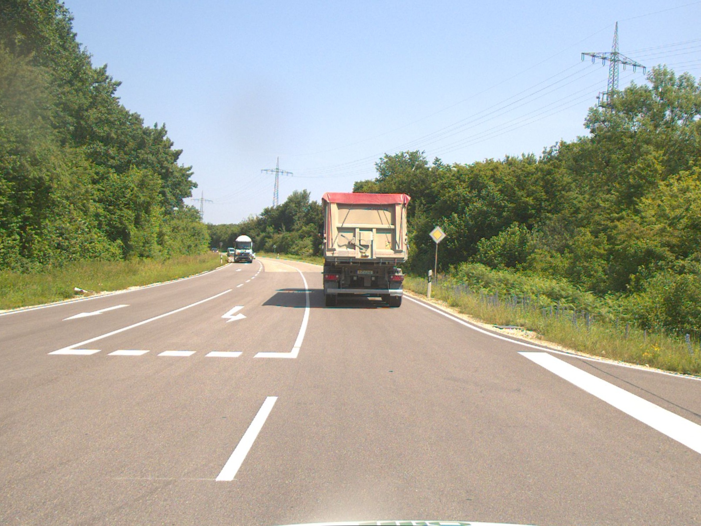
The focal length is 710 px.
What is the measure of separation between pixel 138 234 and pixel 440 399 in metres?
45.2

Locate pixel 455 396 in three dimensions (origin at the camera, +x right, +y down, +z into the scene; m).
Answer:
(1.23, 1.48, 8.22)

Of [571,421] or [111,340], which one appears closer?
[571,421]

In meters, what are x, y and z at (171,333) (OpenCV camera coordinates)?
(-3.58, 1.35, 14.37)

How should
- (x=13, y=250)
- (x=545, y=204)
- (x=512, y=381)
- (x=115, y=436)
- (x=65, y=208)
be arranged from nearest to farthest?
(x=115, y=436)
(x=512, y=381)
(x=13, y=250)
(x=65, y=208)
(x=545, y=204)

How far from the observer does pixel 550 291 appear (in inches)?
886

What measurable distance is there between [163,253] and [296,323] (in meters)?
46.5

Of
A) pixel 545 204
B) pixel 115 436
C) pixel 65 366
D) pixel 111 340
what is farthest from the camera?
pixel 545 204

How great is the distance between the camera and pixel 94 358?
1089cm

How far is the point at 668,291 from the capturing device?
1674 cm

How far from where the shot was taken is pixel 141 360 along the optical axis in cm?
1069

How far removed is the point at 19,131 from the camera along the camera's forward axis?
2965cm

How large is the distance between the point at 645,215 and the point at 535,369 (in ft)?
62.9

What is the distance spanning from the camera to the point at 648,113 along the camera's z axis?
1380 inches

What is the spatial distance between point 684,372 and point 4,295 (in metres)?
20.4

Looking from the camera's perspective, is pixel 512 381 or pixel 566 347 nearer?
pixel 512 381

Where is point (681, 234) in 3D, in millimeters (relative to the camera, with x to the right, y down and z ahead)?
(12864, -1042, 27065)

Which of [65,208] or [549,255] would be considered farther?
[65,208]

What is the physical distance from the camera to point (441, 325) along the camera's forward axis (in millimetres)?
16940

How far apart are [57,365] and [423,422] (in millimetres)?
5800

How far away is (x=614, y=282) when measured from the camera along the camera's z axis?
23796mm

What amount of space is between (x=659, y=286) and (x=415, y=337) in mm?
9758

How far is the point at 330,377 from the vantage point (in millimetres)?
9507
